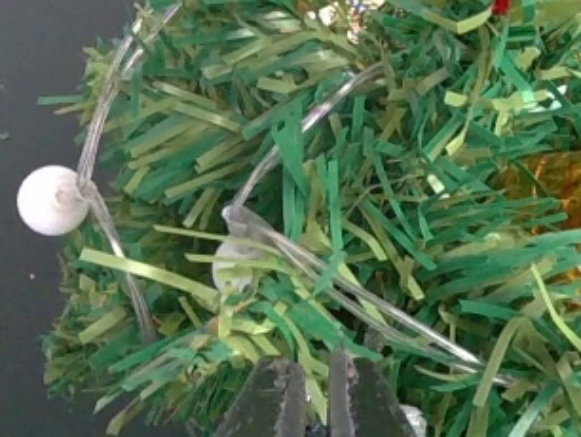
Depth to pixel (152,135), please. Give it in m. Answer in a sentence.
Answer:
The range from the camera to pixel (152,135) is 0.150m.
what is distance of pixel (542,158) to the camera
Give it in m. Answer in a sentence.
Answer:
Pixel (542,158) appears at a camera distance of 0.136m.
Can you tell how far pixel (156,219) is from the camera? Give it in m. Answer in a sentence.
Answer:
Looking through the camera, pixel (156,219) is about 0.158m away.
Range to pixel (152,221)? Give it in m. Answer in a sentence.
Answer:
From where the picture was taken, pixel (152,221) is about 0.157m away.
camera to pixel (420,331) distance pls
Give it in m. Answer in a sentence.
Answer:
Measured from the camera, pixel (420,331) is 0.111m away.
